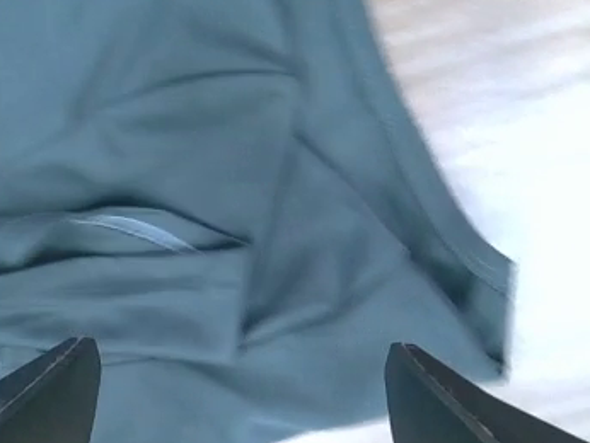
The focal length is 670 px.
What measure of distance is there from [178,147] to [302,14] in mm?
70

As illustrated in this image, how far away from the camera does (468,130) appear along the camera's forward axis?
0.862ft

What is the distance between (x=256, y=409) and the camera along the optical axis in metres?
0.272

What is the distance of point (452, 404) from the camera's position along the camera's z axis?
104 mm

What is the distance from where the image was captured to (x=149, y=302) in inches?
10.77

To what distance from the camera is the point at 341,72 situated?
26.1 centimetres

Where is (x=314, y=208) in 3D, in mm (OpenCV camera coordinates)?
(7, -5, 268)

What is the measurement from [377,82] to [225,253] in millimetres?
88

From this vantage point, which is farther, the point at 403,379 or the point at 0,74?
the point at 0,74

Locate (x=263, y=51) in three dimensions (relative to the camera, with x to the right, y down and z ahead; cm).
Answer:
(-1.3, -6.5, 26.3)

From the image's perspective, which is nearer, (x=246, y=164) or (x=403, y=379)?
(x=403, y=379)

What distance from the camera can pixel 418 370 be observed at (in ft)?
0.405

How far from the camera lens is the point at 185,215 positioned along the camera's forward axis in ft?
0.894

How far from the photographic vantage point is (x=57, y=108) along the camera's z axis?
0.270 m

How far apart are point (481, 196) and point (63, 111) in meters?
0.170

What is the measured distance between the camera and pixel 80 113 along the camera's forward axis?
270mm

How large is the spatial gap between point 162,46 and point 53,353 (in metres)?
0.168

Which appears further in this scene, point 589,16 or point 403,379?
point 589,16

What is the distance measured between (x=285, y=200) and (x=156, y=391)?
0.098m

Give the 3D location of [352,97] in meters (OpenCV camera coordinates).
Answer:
(0.021, -0.047, 0.263)

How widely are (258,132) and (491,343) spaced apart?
0.122 m
